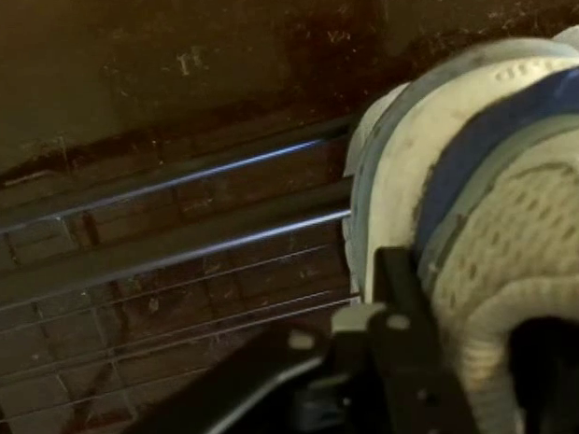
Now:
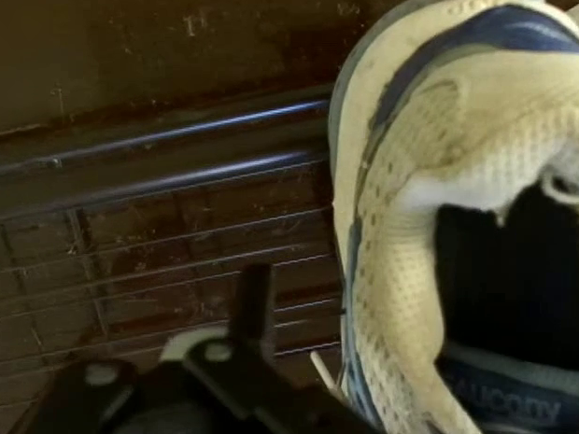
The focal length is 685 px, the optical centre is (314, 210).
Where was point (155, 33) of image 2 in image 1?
[150, 74]
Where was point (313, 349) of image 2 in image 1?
hidden
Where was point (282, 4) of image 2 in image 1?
[273, 36]
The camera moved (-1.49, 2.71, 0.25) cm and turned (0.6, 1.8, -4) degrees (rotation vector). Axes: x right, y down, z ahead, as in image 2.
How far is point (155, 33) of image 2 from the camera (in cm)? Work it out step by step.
In image 1: (150, 74)
Lens distortion: small
Without the rotation = (150, 74) rotated by (-0.6, -1.8, 4) degrees = (137, 68)
Disparity in y = 68 - 33 = 35 px
Pixels from centre = 68 - 210 = -142 px
Depth = (focal length * move down - pixels from centre * move ahead) / disparity = (685 * 2.71 - (-142) * 0.25) / 35 = (1856.35 - (-35.5)) / 35 = 1891.85 / 35 = 54.1 cm
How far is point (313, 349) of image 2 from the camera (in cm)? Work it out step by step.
In image 1: hidden, so can't triangulate
Depth: about 61.8 cm
